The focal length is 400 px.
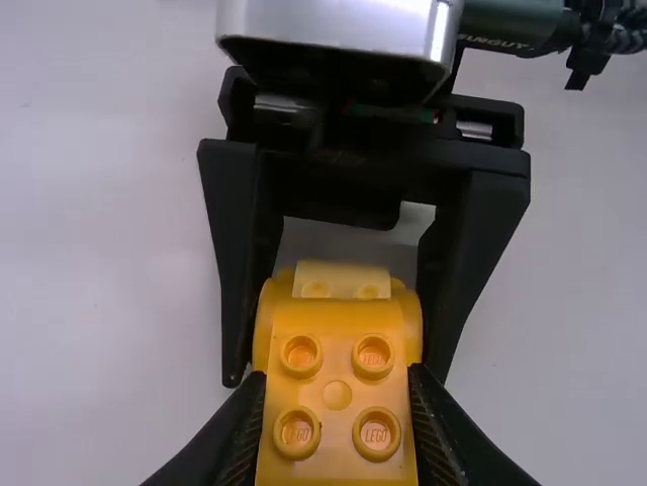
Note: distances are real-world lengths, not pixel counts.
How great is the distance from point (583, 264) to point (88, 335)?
0.219 metres

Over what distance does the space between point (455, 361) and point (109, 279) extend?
0.480ft

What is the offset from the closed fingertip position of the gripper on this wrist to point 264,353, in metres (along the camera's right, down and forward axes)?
(-0.017, -0.008, 0.002)

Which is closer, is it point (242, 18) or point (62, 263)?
point (242, 18)

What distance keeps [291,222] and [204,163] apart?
0.249ft

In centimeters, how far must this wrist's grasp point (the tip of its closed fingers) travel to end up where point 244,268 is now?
4.7

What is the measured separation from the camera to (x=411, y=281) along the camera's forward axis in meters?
0.175

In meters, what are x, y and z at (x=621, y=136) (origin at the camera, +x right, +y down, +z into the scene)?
(0.187, -0.071, 0.252)

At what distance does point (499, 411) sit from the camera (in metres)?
0.143

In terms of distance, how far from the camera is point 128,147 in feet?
0.710

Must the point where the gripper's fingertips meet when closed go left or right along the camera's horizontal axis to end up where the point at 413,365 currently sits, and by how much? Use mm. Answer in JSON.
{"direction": "right", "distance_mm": 18}

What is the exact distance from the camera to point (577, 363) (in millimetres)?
157

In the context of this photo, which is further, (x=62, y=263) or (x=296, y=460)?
(x=62, y=263)

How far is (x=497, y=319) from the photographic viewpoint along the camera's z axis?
16.6cm

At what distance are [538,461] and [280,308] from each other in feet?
0.355

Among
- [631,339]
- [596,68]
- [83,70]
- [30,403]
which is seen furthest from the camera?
[83,70]

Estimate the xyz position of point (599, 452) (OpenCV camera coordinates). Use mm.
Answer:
(94, 72, 137)

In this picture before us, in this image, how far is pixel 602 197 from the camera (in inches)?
8.51

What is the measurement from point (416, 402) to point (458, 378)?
8.1 cm

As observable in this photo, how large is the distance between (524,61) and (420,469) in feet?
1.052

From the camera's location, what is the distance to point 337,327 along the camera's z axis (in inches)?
3.66

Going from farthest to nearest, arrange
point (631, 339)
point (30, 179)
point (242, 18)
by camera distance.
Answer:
point (30, 179) → point (631, 339) → point (242, 18)

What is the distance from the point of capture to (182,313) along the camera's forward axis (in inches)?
6.27

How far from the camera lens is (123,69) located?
0.263 metres

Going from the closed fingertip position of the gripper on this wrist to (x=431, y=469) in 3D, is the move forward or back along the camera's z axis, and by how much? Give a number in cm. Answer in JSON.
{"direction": "back", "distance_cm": 2.4}

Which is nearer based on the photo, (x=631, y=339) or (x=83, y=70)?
(x=631, y=339)

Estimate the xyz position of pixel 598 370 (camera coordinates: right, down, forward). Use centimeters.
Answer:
(10.6, 4.9, 15.6)
